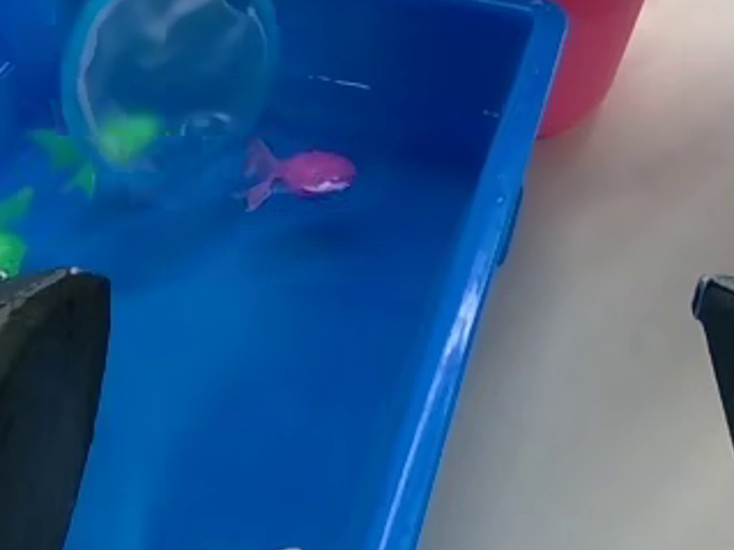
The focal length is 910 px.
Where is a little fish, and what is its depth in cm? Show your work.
Location: (307, 176)
Edge pixels: (253, 175), (349, 183)
Apparent size = √((349 − 253)² + (183 − 175)²) = 96 px
True size ≈ 3.0 cm
Distance from the camera = focal length × true size ÷ apparent size = 910 × 3.0 ÷ 96 = 28.4 cm
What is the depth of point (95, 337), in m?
0.093
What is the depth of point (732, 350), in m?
0.091
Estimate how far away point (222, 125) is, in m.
0.263
